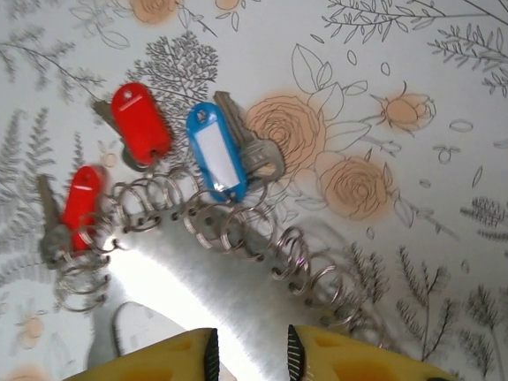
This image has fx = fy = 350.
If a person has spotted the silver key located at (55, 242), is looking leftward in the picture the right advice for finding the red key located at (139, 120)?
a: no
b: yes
a
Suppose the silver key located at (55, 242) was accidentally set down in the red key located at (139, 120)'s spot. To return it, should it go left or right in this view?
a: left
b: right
a
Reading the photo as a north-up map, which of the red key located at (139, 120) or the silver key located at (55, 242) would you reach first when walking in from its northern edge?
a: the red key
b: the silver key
a
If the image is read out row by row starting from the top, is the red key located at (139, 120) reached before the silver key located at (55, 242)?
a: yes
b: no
a
